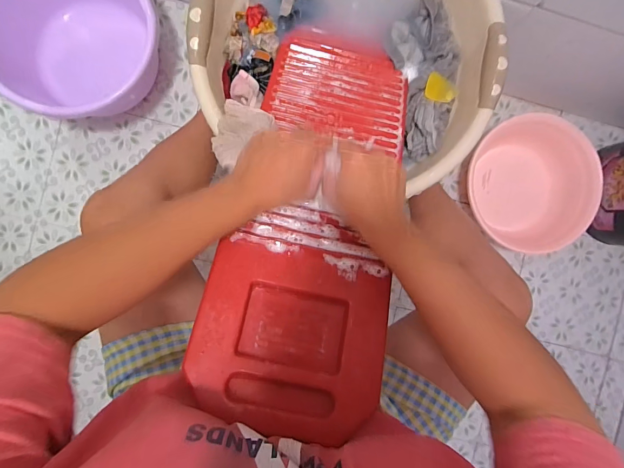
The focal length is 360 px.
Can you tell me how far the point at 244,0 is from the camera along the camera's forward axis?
527mm

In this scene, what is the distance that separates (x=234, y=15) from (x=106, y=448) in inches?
21.29

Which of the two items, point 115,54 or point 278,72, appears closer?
point 278,72

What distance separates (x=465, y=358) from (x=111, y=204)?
0.517 m

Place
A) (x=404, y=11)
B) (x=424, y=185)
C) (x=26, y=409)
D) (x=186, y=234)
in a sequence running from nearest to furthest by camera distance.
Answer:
1. (x=26, y=409)
2. (x=186, y=234)
3. (x=424, y=185)
4. (x=404, y=11)

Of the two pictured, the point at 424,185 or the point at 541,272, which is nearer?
the point at 424,185

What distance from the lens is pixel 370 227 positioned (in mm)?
369

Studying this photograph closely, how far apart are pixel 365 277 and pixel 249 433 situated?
0.191 m

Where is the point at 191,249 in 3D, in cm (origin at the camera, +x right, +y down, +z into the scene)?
(-11.6, 1.5, 34.5)

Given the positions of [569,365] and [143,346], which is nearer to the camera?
[143,346]

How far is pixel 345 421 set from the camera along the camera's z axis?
0.345 m

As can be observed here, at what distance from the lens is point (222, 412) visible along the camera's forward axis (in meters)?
0.334

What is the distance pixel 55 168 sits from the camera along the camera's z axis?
0.862 m

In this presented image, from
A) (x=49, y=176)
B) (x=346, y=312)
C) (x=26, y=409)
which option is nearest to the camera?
(x=26, y=409)

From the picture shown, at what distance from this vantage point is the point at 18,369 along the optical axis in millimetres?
238

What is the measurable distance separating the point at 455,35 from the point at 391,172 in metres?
0.333

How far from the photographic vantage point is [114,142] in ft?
2.841

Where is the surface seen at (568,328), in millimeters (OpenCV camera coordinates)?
(691, 254, 963)

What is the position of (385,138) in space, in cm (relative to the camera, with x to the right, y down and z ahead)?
(9.9, -12.8, 47.8)

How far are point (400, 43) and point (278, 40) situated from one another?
0.186 metres

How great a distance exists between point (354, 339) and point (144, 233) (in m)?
0.231

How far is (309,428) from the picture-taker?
344 millimetres

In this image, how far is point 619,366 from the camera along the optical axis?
977 millimetres
